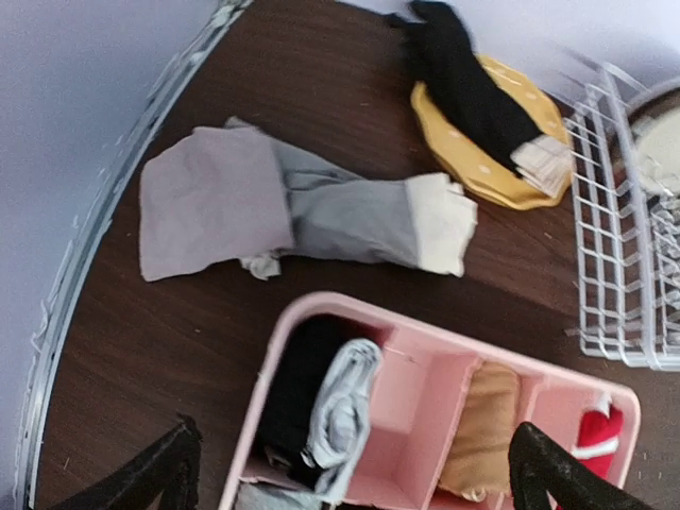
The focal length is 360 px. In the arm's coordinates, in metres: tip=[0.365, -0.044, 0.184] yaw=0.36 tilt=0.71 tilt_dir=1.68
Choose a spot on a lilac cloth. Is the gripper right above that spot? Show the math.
Lilac cloth: at (210, 191)
Going straight down, the gripper lands at: (317, 402)
Error right in the picture ≈ -0.077 m
Error up in the picture ≈ 0.140 m
Picture right, in the arm's axes = (cos(yaw), sin(yaw)) = (cos(0.36), sin(0.36)) = (0.936, 0.352)
Picture up, in the arm's axes = (-sin(yaw), cos(yaw)) = (-0.352, 0.936)
Move = error right × picture right + error up × picture up = -0.077 × (0.936, 0.352) + 0.140 × (-0.352, 0.936) = (-0.121, 0.104) m
Target = tip + move = (0.365, -0.044) + (-0.121, 0.104) = (0.244, 0.060) m
Distance to move = √((-0.121)² + 0.104²) = 0.160 m
Lined up (within 0.02 m)? 0.160 ≥ 0.02, so no
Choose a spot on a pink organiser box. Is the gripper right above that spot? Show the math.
Pink organiser box: at (430, 361)
Going straight down, the gripper lands at: (317, 402)
Error right in the picture ≈ 0.098 m
Error up in the picture ≈ 0.021 m
Picture right, in the arm's axes = (cos(yaw), sin(yaw)) = (cos(0.36), sin(0.36)) = (0.936, 0.352)
Picture up, in the arm's axes = (-sin(yaw), cos(yaw)) = (-0.352, 0.936)
Move = error right × picture right + error up × picture up = 0.098 × (0.936, 0.352) + 0.021 × (-0.352, 0.936) = (0.084, 0.054) m
Target = tip + move = (0.365, -0.044) + (0.084, 0.054) = (0.449, 0.010) m
Distance to move = √(0.084² + 0.054²) = 0.100 m
Lined up (within 0.02 m)? 0.100 ≥ 0.02, so no
